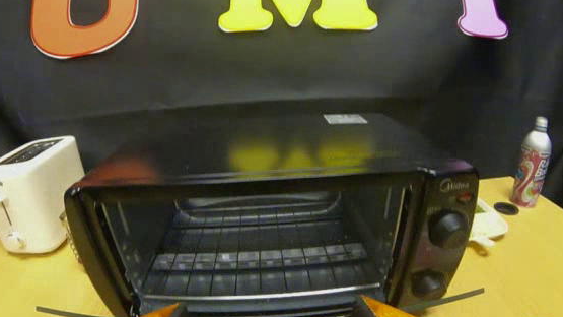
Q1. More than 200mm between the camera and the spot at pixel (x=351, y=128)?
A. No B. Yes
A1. B

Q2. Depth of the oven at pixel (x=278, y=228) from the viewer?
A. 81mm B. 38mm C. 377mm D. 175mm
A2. C

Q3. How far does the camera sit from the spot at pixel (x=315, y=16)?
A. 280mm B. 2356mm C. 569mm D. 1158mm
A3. C

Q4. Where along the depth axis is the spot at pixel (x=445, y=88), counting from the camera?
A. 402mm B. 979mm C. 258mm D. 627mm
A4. D

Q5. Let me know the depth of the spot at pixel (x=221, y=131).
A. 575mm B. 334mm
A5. B

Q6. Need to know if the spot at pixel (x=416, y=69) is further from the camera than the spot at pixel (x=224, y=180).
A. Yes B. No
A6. A

